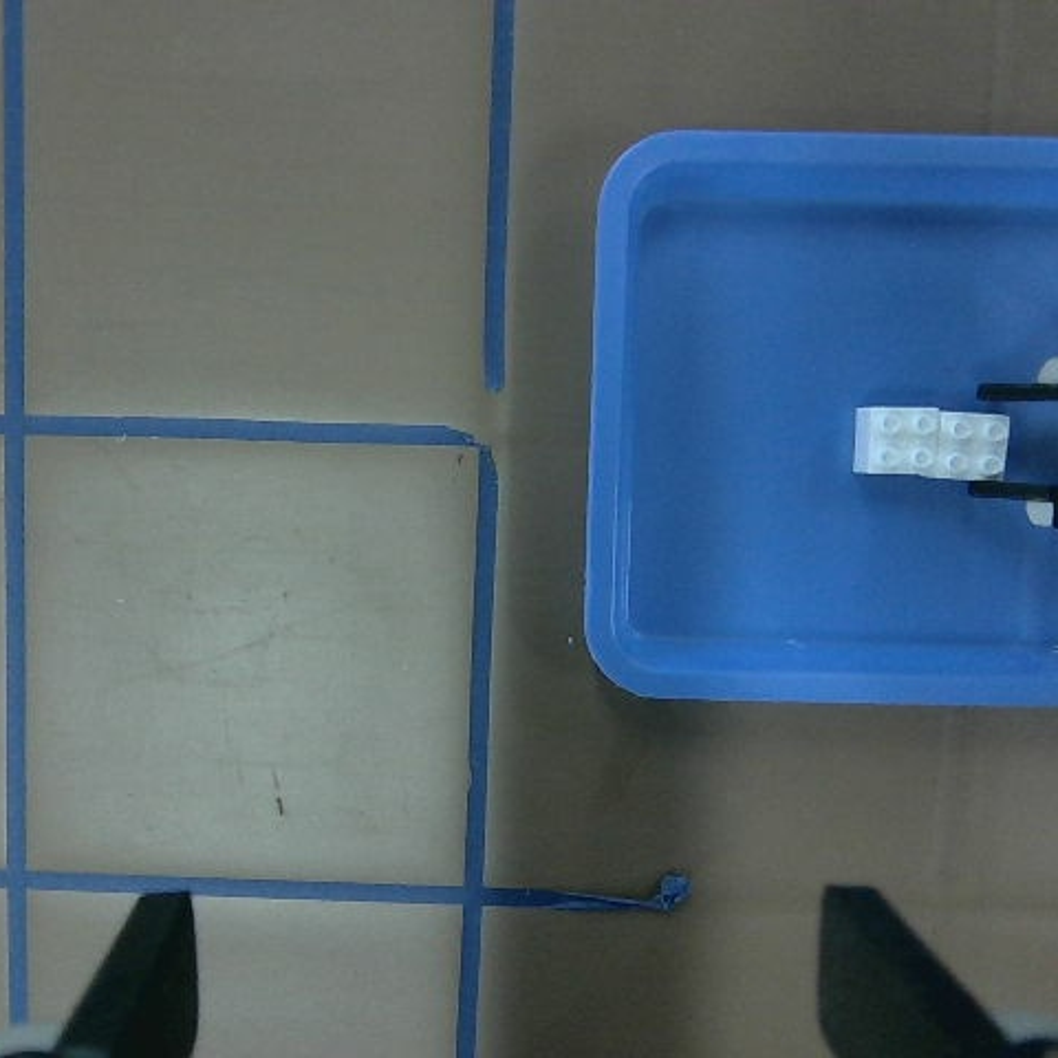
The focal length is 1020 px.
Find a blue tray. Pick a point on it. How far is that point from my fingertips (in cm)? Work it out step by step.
Where the fingertips would meet: at (512, 899), depth ~ 16.0 cm
Blue tray: at (792, 281), depth ~ 50.1 cm
Ahead = object depth - fingertip depth = 50.1 - 16.0 = 34.1 cm
Right of the fingertips ~ 16.3 cm
Down from the fingertips ~ -18.1 cm
Distance = sqrt(ahead**2 + right**2 + down**2) = sqrt(34.1**2 + 16.3**2 + (-18.1)**2) = 41.9 cm
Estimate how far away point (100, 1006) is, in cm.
11.4
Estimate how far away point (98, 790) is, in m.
0.54
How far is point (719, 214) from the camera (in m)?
0.50
